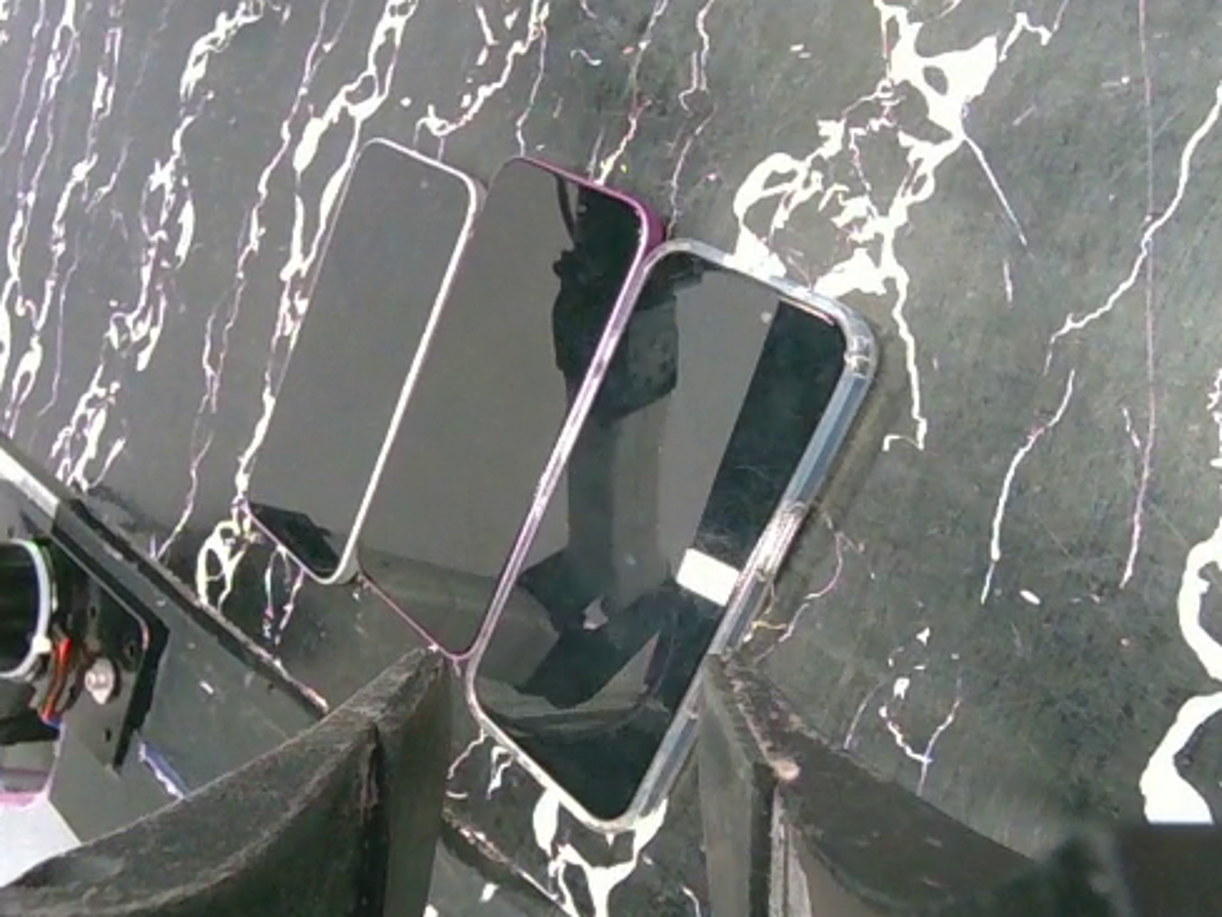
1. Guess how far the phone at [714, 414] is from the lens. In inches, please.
It's 11.0 in away.
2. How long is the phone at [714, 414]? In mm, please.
Roughly 151 mm at its longest.
